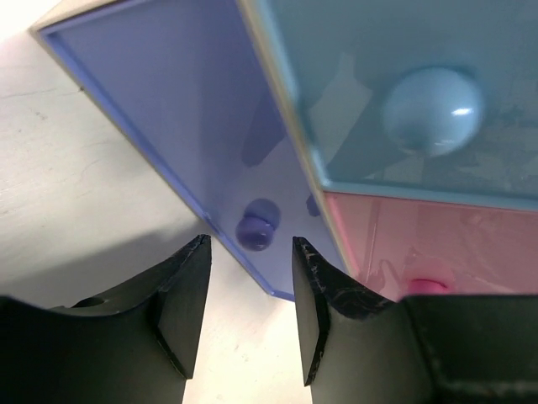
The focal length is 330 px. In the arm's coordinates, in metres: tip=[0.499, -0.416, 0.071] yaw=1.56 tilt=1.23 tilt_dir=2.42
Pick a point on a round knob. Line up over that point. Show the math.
Round knob: pixel (255, 232)
Where the gripper would land: (176, 233)
Offset right in the image ≈ 0.005 m
Offset up in the image ≈ 0.004 m
Image right, in the arm's axes = (cos(yaw), sin(yaw)) = (cos(1.56), sin(1.56)) = (0.011, 1.000)
Image up, in the arm's axes = (-sin(yaw), cos(yaw)) = (-1.000, 0.011)
Move = offset right × image right + offset up × image up = 0.005 × (0.011, 1.000) + 0.004 × (-1.000, 0.011) = (-0.004, 0.005) m
New position = tip + move = (0.499, -0.416) + (-0.004, 0.005) = (0.495, -0.411) m
Distance to move = √((-0.004)² + 0.005²) = 0.006 m
Lined up already (within 0.02 m)? 0.006 < 0.02, so yes
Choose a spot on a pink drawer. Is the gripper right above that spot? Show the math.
Pink drawer: pixel (445, 243)
Where the gripper would land: (176, 233)
Offset right in the image ≈ 0.004 m
Offset up in the image ≈ 0.007 m (as if seen from straight overhead; perspective puts the point's pixel below the landing spot)
Image right, in the arm's axes = (cos(yaw), sin(yaw)) = (cos(1.56), sin(1.56)) = (0.011, 1.000)
Image up, in the arm's axes = (-sin(yaw), cos(yaw)) = (-1.000, 0.011)
Move = offset right × image right + offset up × image up = 0.004 × (0.011, 1.000) + 0.007 × (-1.000, 0.011) = (-0.007, 0.004) m
New position = tip + move = (0.499, -0.416) + (-0.007, 0.004) = (0.492, -0.412) m
Distance to move = √((-0.007)² + 0.004²) = 0.008 m
Lined up (within 0.02 m)? 0.008 < 0.02, so yes
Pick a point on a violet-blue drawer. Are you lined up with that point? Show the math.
Violet-blue drawer: pixel (168, 108)
Where the gripper would land: (176, 233)
Offset right in the image ≈ -0.039 m
Offset up in the image ≈ 0.054 m
Image right, in the arm's axes = (cos(yaw), sin(yaw)) = (cos(1.56), sin(1.56)) = (0.011, 1.000)
Image up, in the arm's axes = (-sin(yaw), cos(yaw)) = (-1.000, 0.011)
Move = offset right × image right + offset up × image up = -0.039 × (0.011, 1.000) + 0.054 × (-1.000, 0.011) = (-0.054, -0.038) m
New position = tip + move = (0.499, -0.416) + (-0.054, -0.038) = (0.445, -0.454) m
Distance to move = √((-0.054)² + (-0.038)²) = 0.066 m
Lined up (within 0.02 m)? 0.066 ≥ 0.02, so no
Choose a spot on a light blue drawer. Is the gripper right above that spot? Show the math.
Light blue drawer: pixel (377, 51)
Where the gripper would land: (176, 233)
Offset right in the image ≈ -0.048 m (as if seen from straight overhead; perspective puts the point's pixel right of the landing spot)
Offset up in the image ≈ 0.057 m
Image right, in the arm's axes = (cos(yaw), sin(yaw)) = (cos(1.56), sin(1.56)) = (0.011, 1.000)
Image up, in the arm's axes = (-sin(yaw), cos(yaw)) = (-1.000, 0.011)
Move = offset right × image right + offset up × image up = -0.048 × (0.011, 1.000) + 0.057 × (-1.000, 0.011) = (-0.058, -0.047) m
New position = tip + move = (0.499, -0.416) + (-0.058, -0.047) = (0.441, -0.463) m
Distance to move = √((-0.058)² + (-0.047)²) = 0.075 m
Lined up (within 0.02 m)? 0.075 ≥ 0.02, so no
